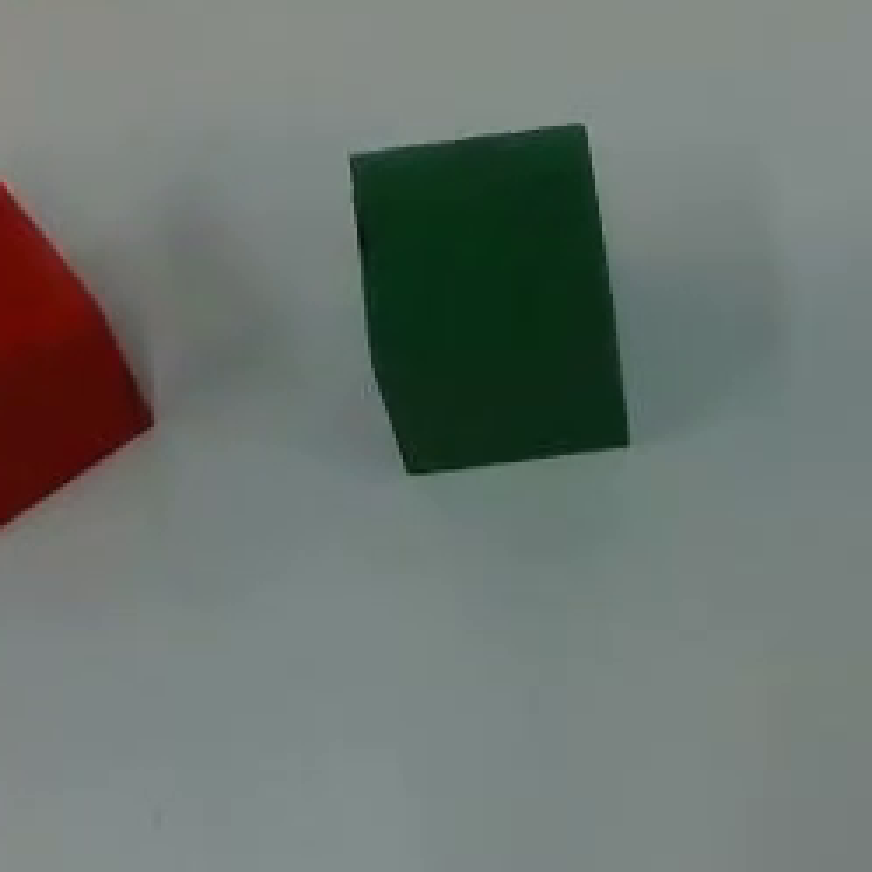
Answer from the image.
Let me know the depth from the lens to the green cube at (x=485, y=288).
The green cube at (x=485, y=288) sits about 16.4in away.
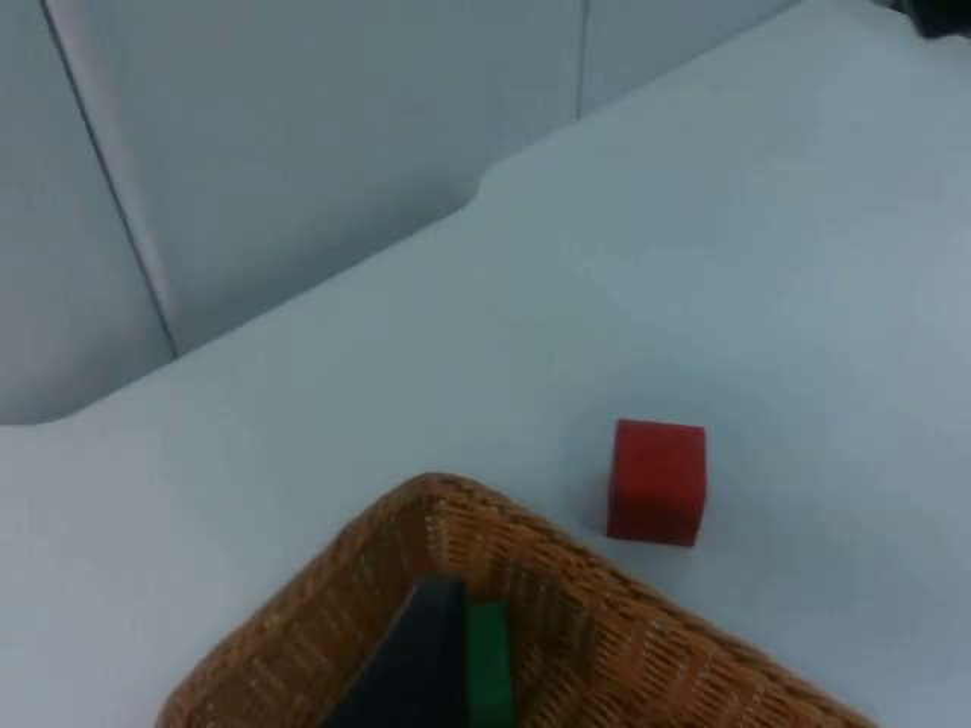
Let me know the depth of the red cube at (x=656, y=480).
The red cube at (x=656, y=480) sits about 19.5in away.
